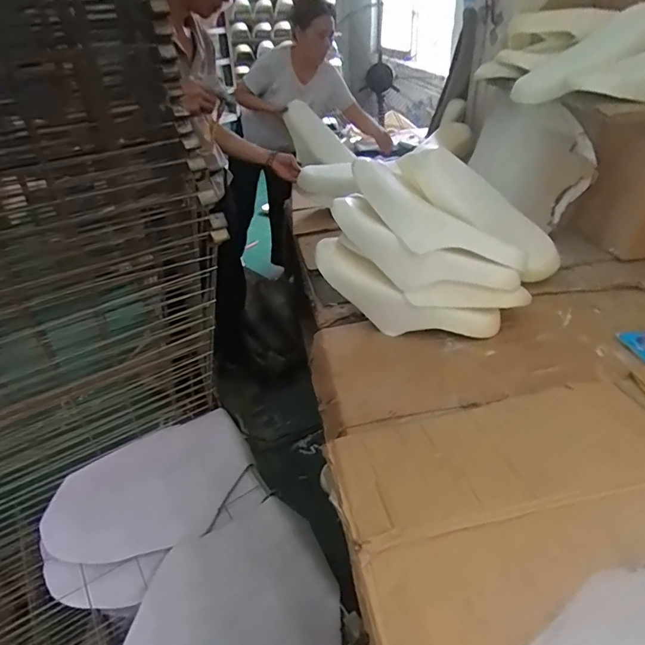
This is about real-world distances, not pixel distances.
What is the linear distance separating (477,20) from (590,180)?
1.03 meters

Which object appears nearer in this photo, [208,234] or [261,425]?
[208,234]

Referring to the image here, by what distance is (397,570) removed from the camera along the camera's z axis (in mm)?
647

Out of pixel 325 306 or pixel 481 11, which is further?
pixel 481 11

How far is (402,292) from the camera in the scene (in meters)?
1.13

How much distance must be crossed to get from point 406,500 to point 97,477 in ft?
2.65

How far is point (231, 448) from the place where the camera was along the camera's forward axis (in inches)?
47.16

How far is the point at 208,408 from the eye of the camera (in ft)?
4.19

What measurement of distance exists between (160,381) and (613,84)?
146.2 centimetres

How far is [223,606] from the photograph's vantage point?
89.8cm

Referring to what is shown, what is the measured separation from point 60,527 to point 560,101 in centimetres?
178.5

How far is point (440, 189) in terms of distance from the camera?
127.9cm

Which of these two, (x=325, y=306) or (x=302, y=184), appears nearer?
(x=325, y=306)

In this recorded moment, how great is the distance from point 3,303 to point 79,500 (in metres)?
0.56

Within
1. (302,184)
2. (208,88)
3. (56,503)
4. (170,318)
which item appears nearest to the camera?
(170,318)

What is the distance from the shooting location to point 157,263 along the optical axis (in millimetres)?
851

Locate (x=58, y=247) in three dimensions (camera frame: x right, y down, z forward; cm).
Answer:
(-42.7, -12.2, 76.8)

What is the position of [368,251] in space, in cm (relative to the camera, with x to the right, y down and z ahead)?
(10.9, -17.0, 113.7)

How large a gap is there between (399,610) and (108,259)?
0.71 meters

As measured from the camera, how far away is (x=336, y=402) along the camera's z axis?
0.99 m

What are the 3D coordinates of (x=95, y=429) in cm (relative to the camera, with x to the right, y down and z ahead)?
(-52.8, 24.8, 110.5)

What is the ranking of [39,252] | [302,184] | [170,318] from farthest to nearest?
1. [302,184]
2. [170,318]
3. [39,252]

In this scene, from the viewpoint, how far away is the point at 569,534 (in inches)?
26.37
